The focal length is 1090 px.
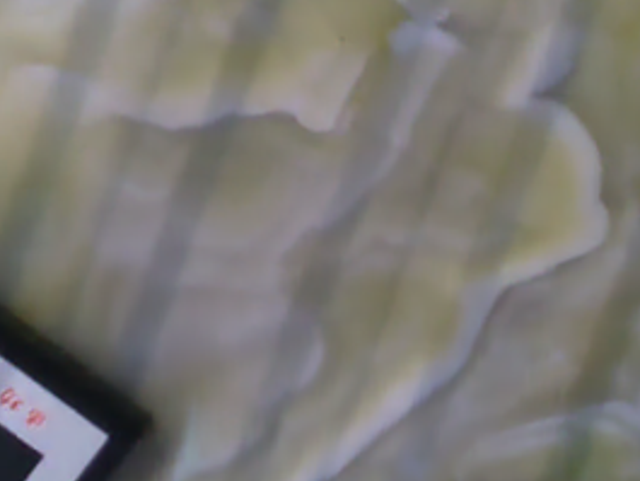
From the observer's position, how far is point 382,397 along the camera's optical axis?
0.963ft

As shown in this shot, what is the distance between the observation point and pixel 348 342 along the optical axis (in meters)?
0.293

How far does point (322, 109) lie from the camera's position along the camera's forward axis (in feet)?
0.955

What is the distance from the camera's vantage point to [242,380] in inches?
11.59

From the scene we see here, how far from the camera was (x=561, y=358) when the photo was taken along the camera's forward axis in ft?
0.956

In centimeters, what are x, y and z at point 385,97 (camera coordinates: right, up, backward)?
(1.7, 3.8, -29.0)

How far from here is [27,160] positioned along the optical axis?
293mm

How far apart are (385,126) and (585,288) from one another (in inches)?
2.73

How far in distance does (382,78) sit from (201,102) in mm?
49

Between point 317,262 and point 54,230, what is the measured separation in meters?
0.070

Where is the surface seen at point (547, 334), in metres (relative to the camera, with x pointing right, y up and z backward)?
(0.061, -0.025, -0.291)

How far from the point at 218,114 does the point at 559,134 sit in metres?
0.091

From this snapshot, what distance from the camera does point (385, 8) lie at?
28.9 centimetres

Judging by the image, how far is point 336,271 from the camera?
0.293 meters

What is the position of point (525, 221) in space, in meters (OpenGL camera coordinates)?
(0.055, 0.005, -0.290)

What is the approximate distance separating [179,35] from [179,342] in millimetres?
82

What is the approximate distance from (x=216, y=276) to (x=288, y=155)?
3.8 cm

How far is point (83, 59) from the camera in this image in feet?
0.958
